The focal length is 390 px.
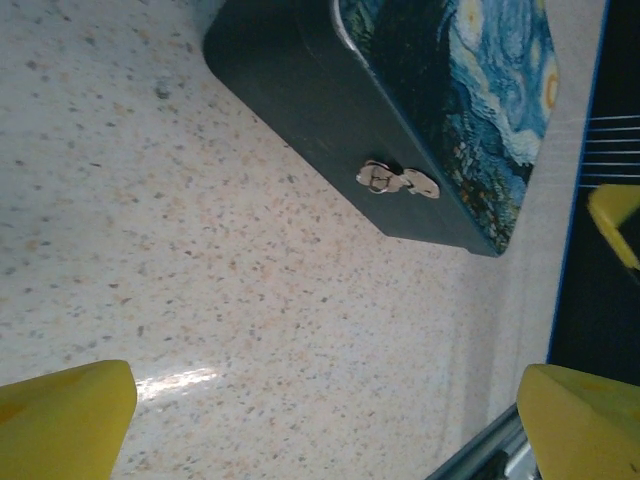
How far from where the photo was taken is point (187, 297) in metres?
0.165

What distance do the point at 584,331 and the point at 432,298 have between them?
0.483 metres

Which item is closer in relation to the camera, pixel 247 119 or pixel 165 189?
pixel 165 189

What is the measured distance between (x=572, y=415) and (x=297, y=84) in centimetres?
12.3

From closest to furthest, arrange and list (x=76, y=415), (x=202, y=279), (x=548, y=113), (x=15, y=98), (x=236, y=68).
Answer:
(x=76, y=415) < (x=15, y=98) < (x=236, y=68) < (x=202, y=279) < (x=548, y=113)

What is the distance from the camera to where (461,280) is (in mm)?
355

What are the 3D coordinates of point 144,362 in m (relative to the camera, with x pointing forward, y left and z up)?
(0.156, 0.071, -0.049)

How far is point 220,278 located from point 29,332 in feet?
0.235

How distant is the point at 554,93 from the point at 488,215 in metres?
0.107

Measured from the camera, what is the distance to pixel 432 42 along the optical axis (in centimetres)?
13.6

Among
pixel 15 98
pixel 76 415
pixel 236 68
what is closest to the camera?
pixel 76 415

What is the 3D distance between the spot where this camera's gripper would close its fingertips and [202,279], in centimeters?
9.4

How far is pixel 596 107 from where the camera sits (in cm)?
63.6

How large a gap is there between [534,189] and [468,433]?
11.49 inches

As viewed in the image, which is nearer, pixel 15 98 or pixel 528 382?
pixel 528 382

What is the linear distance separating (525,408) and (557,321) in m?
0.694

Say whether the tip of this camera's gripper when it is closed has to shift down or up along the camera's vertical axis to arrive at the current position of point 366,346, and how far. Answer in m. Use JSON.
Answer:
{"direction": "down", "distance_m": 0.038}

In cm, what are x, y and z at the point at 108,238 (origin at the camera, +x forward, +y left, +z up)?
(14.0, 7.7, 0.0)

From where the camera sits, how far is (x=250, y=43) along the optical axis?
131 millimetres

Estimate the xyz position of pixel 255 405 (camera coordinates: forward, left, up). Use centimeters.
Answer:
(20.0, 3.3, -8.6)

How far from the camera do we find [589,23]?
0.531 meters

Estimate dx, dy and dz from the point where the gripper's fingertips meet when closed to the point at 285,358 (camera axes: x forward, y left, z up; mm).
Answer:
(118, 20, -30)

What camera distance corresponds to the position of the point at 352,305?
247 millimetres

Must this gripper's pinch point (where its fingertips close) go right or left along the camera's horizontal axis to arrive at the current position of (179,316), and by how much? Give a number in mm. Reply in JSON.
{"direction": "left", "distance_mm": 60}

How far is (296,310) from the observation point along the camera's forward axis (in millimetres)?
212

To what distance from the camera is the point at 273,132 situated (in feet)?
0.606
